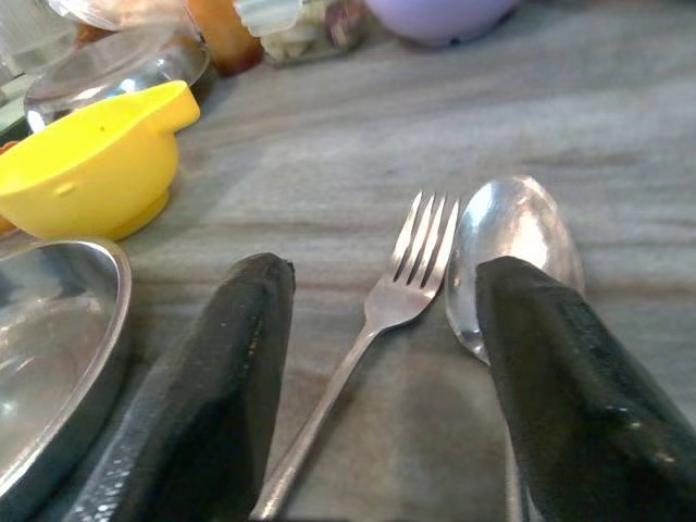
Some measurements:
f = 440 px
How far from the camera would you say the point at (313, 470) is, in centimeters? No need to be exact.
The depth is 12 cm.

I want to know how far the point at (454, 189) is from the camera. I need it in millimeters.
The camera is 199 mm from the point at (454, 189).

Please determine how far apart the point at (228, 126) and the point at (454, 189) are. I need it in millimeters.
roughly 206 mm

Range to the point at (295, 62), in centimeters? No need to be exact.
Estimated at 37 cm.

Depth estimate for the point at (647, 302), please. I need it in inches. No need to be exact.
Looks like 5 in.

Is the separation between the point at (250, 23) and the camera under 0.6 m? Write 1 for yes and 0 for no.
1

